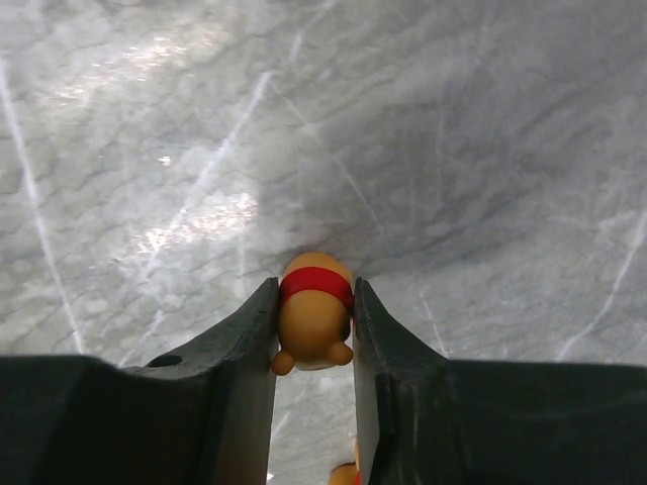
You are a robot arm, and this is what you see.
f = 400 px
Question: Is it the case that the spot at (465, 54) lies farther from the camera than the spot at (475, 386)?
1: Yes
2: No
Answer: 1

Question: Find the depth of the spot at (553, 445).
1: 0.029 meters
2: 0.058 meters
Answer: 1

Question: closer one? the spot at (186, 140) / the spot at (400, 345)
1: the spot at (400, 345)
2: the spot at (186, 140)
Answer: 1

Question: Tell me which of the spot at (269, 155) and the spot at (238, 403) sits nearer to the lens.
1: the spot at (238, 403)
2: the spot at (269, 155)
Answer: 1

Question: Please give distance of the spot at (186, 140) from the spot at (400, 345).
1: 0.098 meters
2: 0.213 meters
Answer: 1

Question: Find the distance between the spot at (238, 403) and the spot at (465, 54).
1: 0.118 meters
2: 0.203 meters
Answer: 1

